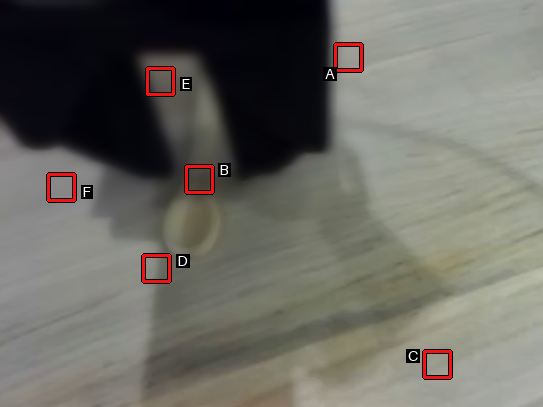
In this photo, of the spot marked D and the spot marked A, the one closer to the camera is the spot marked D.
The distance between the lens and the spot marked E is 240 mm.
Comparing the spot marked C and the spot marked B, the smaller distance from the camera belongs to the spot marked C.
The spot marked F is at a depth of 212 mm.
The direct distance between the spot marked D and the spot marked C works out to 123 mm.
